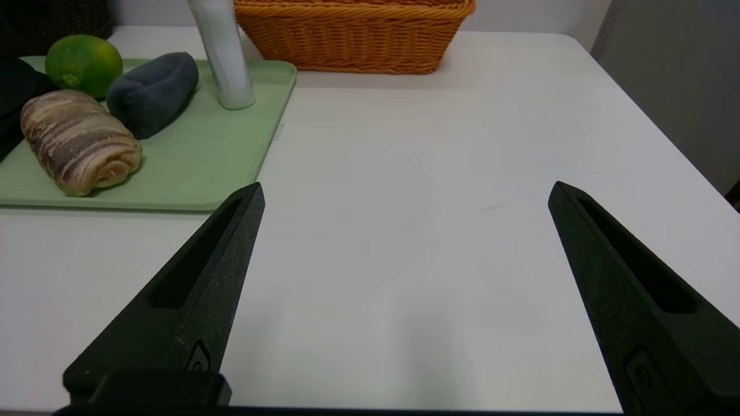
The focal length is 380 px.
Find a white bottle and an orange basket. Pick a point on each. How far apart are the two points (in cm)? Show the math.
White bottle: at (224, 41), depth ≈ 36.2 cm
Orange basket: at (386, 36), depth ≈ 43.3 cm
Difference across the image ≈ 16.4 cm
Depth difference = 43.3 − 36.2 = 7.1 cm
Distance = √(difference across the image² + depth difference²) = √(16.4² + 7.1²) = 17.9 cm
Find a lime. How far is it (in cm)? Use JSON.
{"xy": [83, 64], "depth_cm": 39.0}
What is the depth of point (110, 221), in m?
0.295
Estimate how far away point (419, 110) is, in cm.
41.9
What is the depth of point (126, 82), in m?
0.340
